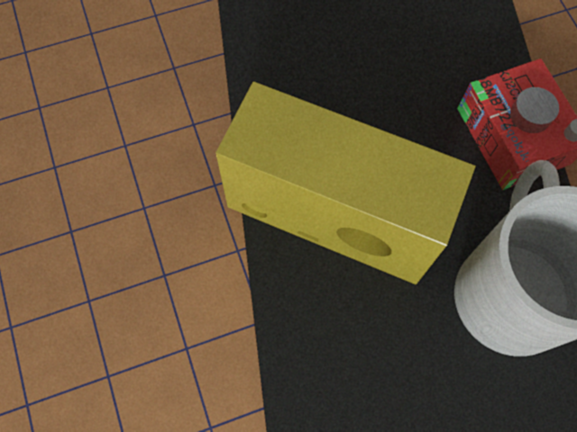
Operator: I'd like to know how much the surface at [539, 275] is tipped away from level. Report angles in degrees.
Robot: around 0°
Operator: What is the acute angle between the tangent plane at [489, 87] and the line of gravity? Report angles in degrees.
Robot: around 90°
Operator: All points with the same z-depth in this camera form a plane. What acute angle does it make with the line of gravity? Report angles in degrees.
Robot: around 69°
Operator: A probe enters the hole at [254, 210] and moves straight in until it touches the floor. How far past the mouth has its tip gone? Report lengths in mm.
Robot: around 4 millimetres
